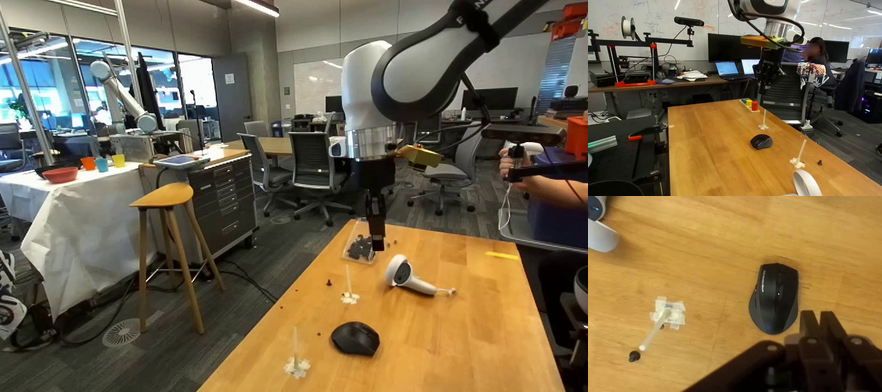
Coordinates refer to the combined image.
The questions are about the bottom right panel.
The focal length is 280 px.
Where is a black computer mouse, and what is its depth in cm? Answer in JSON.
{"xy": [773, 295], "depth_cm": 37.7}
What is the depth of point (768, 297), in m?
0.377
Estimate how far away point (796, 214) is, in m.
0.384
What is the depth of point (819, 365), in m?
0.101
